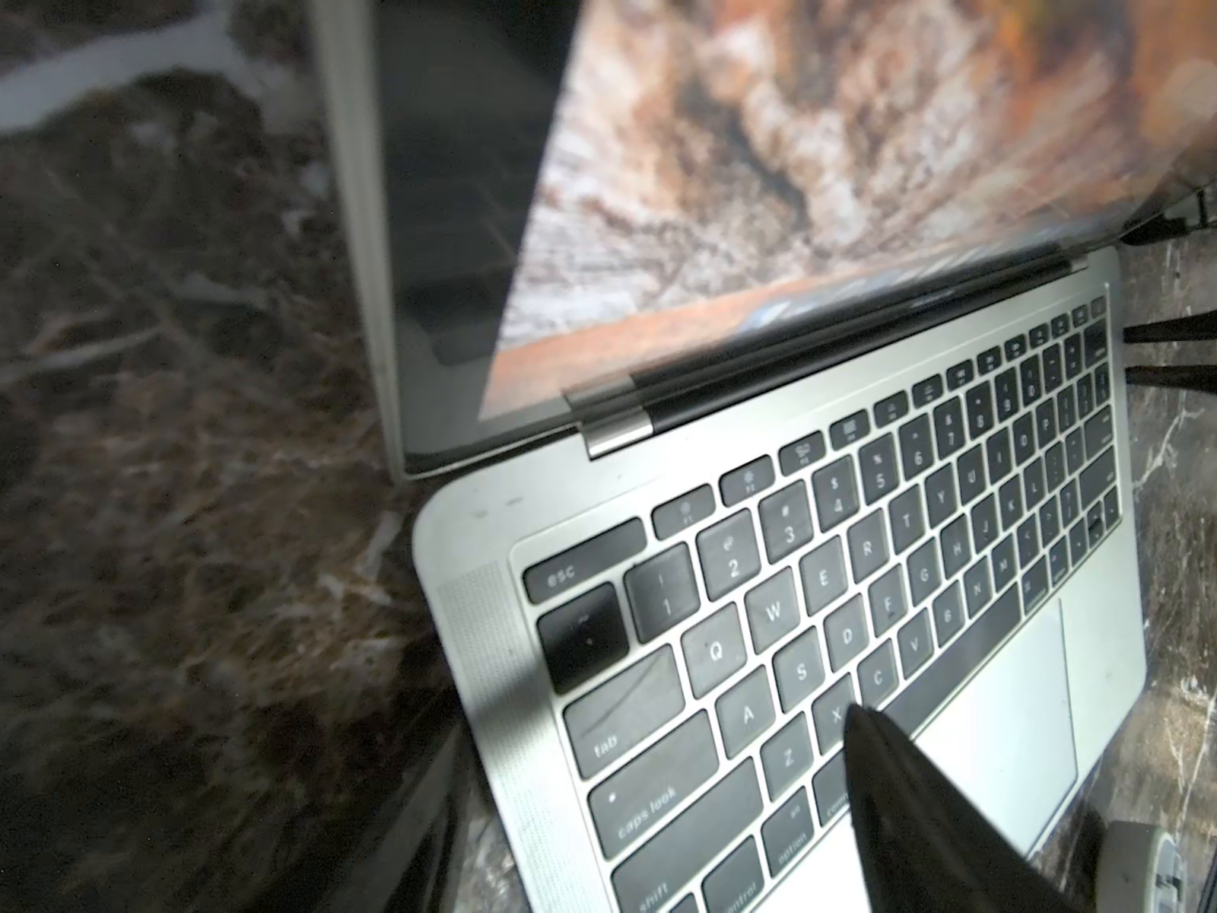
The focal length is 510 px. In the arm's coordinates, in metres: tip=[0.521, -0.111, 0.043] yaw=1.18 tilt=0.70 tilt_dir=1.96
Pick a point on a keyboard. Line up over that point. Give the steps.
Keyboard: at (831, 578)
Going straight down, the gripper lands at: (625, 700)
Offset right in the picture ≈ 0.063 m
Offset up in the picture ≈ 0.016 m
Picture right, in the arm's axes = (cos(yaw), sin(yaw)) = (cos(1.18), sin(1.18)) = (0.381, 0.925)
Picture up, in the arm's axes = (-sin(yaw), cos(yaw)) = (-0.925, 0.381)
Move = offset right × picture right + offset up × picture up = 0.063 × (0.381, 0.925) + 0.016 × (-0.925, 0.381) = (0.009, 0.064) m
Target = tip + move = (0.521, -0.111) + (0.009, 0.064) = (0.530, -0.047) m
Length of the move = √(0.009² + 0.064²) = 0.065 m
Lined up already (within 0.02 m)? 0.065 ≥ 0.02, so no
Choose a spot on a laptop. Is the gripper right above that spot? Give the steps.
Laptop: at (592, 204)
Going straight down, the gripper lands at: (625, 700)
Offset right in the picture ≈ -0.028 m
Offset up in the picture ≈ 0.073 m
Picture right, in the arm's axes = (cos(yaw), sin(yaw)) = (cos(1.18), sin(1.18)) = (0.381, 0.925)
Picture up, in the arm's axes = (-sin(yaw), cos(yaw)) = (-0.925, 0.381)
Move = offset right × picture right + offset up × picture up = -0.028 × (0.381, 0.925) + 0.073 × (-0.925, 0.381) = (-0.078, 0.002) m
Target = tip + move = (0.521, -0.111) + (-0.078, 0.002) = (0.443, -0.109) m
Length of the move = √((-0.078)² + 0.002²) = 0.078 m
Lined up (within 0.02 m)? 0.078 ≥ 0.02, so no
